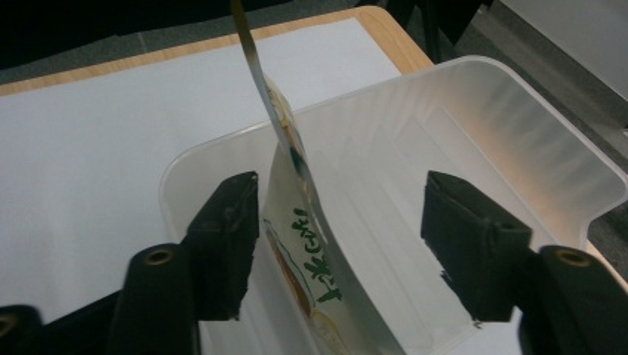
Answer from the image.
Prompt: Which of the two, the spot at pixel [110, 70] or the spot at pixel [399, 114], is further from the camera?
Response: I'd go with the spot at pixel [110, 70].

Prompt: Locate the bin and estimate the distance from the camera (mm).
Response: [474, 82], 231 millimetres

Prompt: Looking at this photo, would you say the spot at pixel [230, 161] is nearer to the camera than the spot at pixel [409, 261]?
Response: Yes

